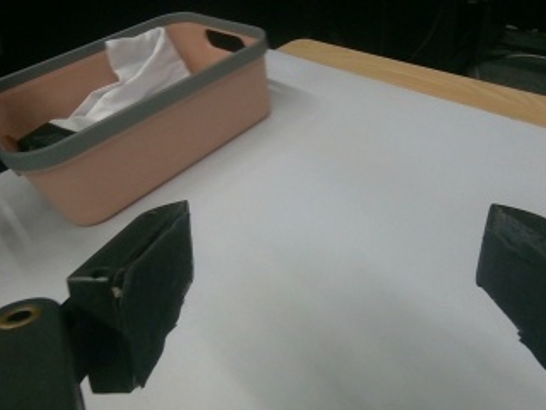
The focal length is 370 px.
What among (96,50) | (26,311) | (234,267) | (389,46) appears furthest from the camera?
(389,46)

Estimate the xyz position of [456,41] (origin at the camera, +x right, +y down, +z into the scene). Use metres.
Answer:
(0.740, -0.658, 1.440)

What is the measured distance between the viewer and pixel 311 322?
0.788 feet

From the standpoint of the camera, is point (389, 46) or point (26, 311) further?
point (389, 46)

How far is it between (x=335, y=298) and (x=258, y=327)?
0.179 feet

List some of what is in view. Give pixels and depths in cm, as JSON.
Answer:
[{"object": "basket", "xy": [151, 120], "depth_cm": 32.7}]

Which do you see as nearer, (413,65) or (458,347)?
(458,347)

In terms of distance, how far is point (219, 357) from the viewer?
0.236 metres

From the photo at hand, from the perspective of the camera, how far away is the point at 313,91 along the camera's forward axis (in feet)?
1.504

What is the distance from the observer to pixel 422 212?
29.0 centimetres

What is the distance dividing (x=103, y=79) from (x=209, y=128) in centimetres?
18.1

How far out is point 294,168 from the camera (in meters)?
0.358

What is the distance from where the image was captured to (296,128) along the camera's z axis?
405 millimetres

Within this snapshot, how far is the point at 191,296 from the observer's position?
0.274m

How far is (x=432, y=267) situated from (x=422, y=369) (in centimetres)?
7.5

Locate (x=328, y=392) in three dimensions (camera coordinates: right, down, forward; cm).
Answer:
(3.1, 10.4, 20.4)

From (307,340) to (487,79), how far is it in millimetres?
1717

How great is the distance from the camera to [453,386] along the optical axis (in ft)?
0.636
